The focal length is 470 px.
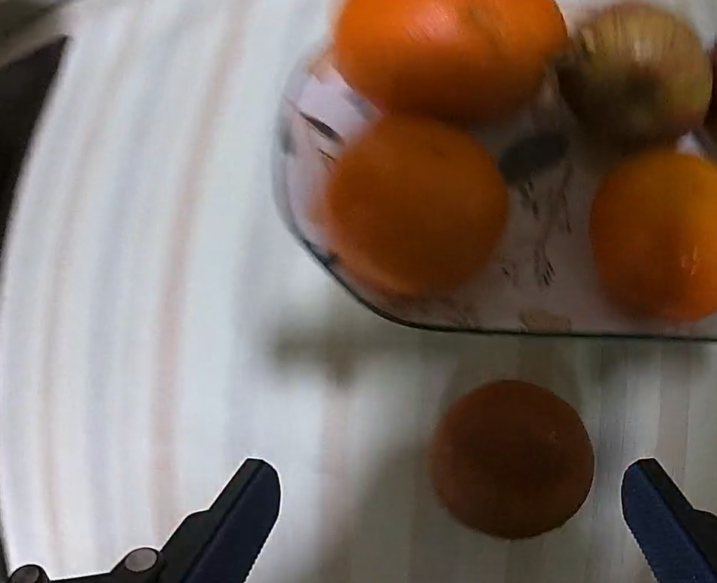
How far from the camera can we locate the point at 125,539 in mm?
186

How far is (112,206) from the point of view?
0.716 ft

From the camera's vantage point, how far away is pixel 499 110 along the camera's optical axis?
144 millimetres

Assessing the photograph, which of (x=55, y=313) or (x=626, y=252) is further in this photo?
(x=55, y=313)

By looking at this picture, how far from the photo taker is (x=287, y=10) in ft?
0.736

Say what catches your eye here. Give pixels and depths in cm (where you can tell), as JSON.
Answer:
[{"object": "dark orange", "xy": [512, 459], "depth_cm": 11.9}, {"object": "patterned glass plate", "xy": [542, 266]}]

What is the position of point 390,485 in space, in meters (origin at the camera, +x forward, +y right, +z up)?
(0.170, 0.011, -0.076)

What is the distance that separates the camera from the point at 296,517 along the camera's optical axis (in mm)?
174

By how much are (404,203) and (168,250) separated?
0.422ft

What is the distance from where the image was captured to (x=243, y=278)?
0.197m

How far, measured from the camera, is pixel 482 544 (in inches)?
6.28

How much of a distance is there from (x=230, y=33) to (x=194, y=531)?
0.806ft

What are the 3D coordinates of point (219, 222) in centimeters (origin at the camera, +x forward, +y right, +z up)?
(20.4, -6.4, 3.2)

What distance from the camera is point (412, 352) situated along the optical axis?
0.586 feet

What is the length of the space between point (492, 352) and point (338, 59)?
0.410 feet

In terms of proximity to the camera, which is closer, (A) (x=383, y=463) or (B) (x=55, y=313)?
(A) (x=383, y=463)

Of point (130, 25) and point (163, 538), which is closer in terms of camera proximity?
point (163, 538)

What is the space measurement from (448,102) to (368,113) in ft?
0.180
